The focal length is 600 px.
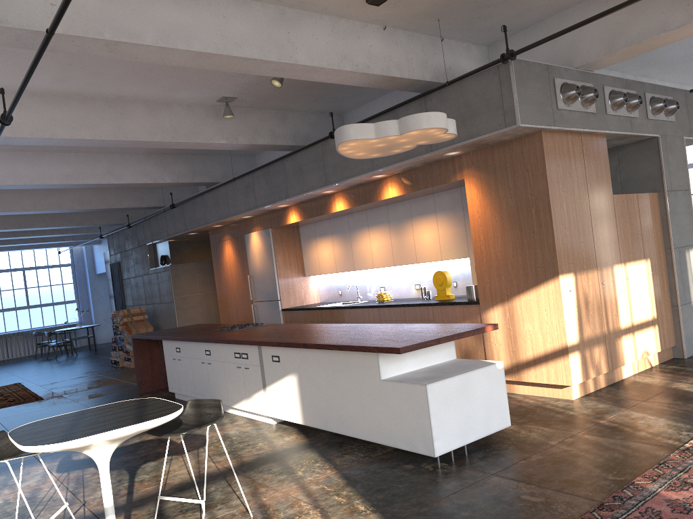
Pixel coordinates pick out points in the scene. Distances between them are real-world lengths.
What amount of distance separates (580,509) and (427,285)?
16.9ft

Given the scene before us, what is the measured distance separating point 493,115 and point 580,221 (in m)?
1.48

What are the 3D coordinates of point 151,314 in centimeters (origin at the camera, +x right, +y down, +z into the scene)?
(-519, 99, 1409)

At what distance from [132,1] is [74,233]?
44.5 feet

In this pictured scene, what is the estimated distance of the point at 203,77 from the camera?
22.4 ft

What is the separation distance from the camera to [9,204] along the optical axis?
11452 mm

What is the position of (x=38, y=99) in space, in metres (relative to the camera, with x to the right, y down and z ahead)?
(-3.71, -1.93, 6.67)

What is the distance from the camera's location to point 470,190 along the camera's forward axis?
22.0 feet

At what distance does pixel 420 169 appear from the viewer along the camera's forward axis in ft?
23.9

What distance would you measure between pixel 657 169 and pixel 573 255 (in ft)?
7.03

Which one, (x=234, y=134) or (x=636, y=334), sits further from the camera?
(x=234, y=134)

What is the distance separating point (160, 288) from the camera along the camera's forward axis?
1344 centimetres

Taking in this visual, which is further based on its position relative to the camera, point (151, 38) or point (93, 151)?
point (93, 151)

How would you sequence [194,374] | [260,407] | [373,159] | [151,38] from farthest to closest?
[194,374] > [373,159] > [260,407] > [151,38]

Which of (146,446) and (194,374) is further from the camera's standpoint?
(194,374)

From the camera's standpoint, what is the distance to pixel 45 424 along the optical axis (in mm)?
3375

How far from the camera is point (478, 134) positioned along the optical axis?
591 cm

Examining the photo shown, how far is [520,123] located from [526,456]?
2.96 metres

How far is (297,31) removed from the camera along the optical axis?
537 centimetres

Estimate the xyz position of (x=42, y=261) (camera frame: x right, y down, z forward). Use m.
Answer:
(-11.50, -0.38, 20.95)

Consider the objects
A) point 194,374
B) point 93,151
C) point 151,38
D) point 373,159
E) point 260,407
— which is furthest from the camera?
point 93,151

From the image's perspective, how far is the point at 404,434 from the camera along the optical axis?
475 centimetres

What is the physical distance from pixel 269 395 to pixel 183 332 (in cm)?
302
